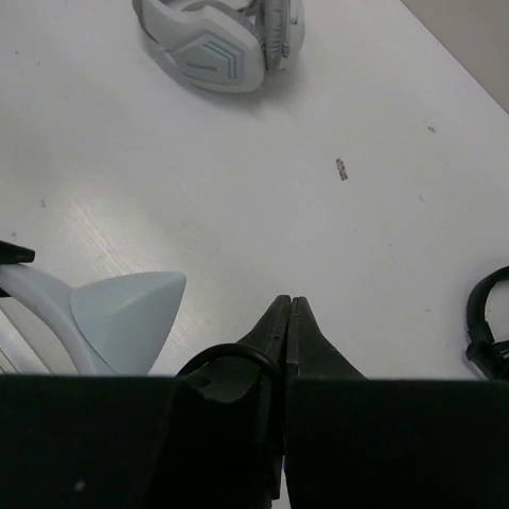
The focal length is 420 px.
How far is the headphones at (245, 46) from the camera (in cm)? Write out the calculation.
Real span: about 16.0 cm
Edges: (161, 46), (301, 46)
Span in the image = 301 - 161 = 140 px
Depth = focal length * real span / span in the image = 420 * 16.0 / 140 = 48.0 cm
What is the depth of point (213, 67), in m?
0.464
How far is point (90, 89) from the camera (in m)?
0.472
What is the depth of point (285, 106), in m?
0.539
